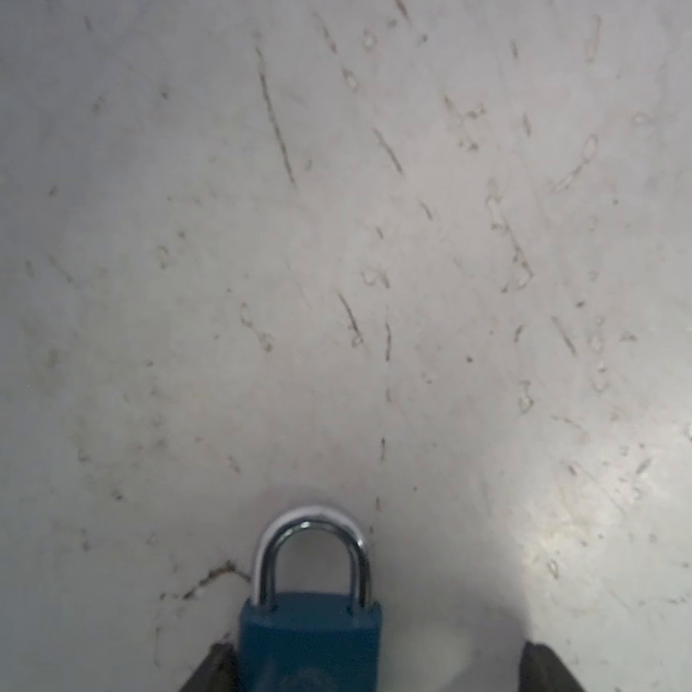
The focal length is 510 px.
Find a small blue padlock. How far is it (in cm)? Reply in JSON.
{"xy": [306, 634], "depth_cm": 8.6}
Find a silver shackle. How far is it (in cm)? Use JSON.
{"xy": [306, 518], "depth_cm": 9.3}
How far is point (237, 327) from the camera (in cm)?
8.8
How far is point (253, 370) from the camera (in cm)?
8.9
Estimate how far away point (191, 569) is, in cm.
9.5
